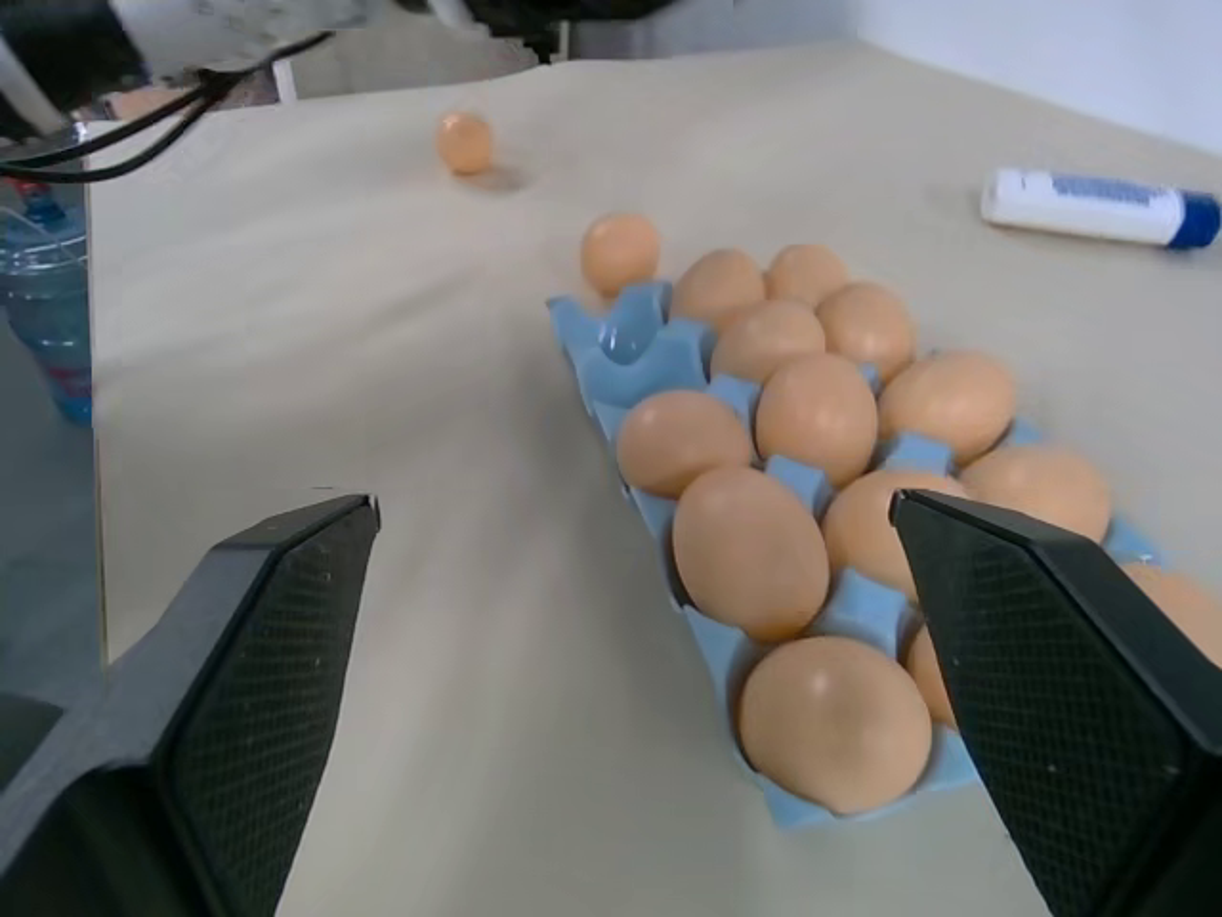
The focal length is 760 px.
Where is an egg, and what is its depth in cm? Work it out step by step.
Pixel: (833, 721)
Edges: (800, 795), (873, 648)
Apparent span = sqrt((873 - 800)^2 + (795 - 648)^2) = 164 px
Real span ≈ 4.1 cm
Distance = focal length * real span / apparent span = 760 * 4.1 / 164 = 19.0 cm
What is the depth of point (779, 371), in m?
0.274
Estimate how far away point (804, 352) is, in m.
0.288
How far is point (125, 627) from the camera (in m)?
0.234
